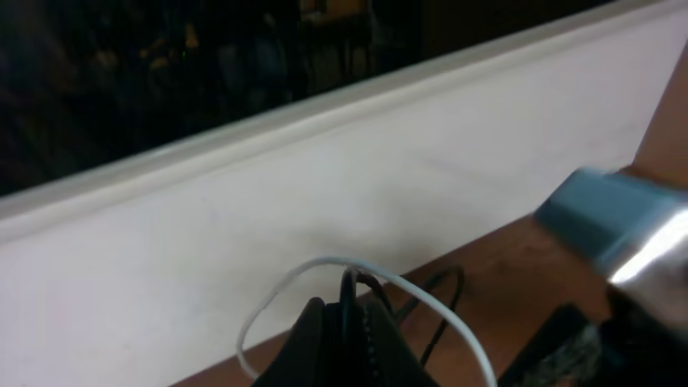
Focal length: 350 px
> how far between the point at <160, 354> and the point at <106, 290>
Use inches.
6.3 inches
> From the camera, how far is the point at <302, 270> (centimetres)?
54.9 centimetres
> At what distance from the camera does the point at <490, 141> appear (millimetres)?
575 millimetres
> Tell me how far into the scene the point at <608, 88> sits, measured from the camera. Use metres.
0.634 metres
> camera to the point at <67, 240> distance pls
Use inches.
14.8 inches
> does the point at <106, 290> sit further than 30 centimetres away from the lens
yep
